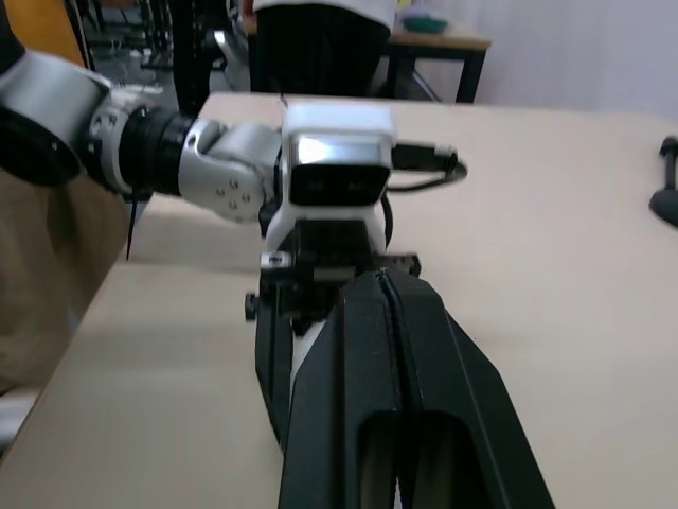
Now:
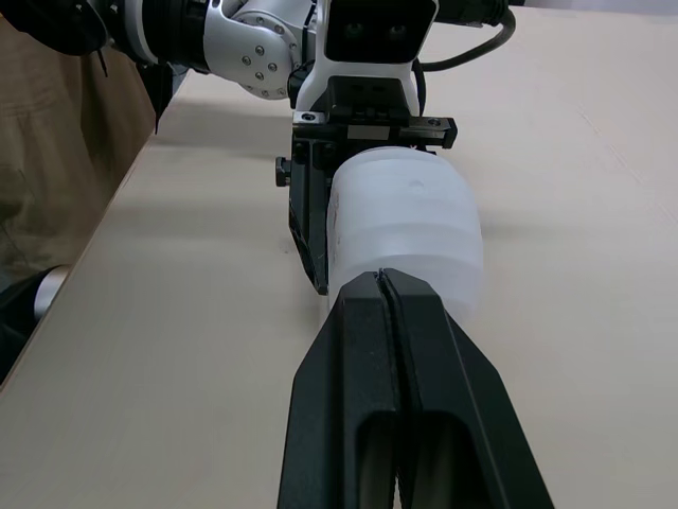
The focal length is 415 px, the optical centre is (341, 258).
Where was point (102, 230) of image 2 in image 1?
[65, 365]
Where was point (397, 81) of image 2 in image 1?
[361, 222]
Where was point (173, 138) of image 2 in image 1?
[143, 254]
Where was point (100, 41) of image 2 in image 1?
[73, 173]
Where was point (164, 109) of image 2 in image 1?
[136, 225]
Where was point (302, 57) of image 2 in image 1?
[274, 190]
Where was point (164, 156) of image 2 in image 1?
[134, 274]
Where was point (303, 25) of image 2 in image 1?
[274, 164]
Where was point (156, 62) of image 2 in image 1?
[129, 192]
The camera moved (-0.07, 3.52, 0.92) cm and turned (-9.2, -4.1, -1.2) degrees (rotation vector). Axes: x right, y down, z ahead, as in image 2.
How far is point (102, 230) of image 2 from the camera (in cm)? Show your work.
Match in image 1: (65, 365)
Lens distortion: small
Corrected for the turn = (65, 365) rotated by (9.2, 4.1, 1.2) degrees = (111, 288)
Disparity in y = 288 − 230 = 58 px
Pixels from centre = 288 − 258 = 30 px
Depth = (focal length × move down − pixels from centre × move ahead) / disparity = (415 × 3.52 − 30 × 0.92) / 58 = (1460.8 − 27.6) / 58 = 1433.2 / 58 = 24.7 cm
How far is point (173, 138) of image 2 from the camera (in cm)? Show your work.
Match in image 1: (143, 254)
Lens distortion: small
Corrected for the turn = (143, 254) rotated by (9.2, 4.1, 1.2) degrees = (177, 184)
Disparity in y = 184 − 138 = 46 px
Pixels from centre = 184 − 258 = -74 px
Depth = (focal length × move down − pixels from centre × move ahead) / disparity = (415 × 3.52 − (-74) × 0.92) / 46 = (1460.8 − (-68.08)) / 46 = 1528.88 / 46 = 33.2 cm
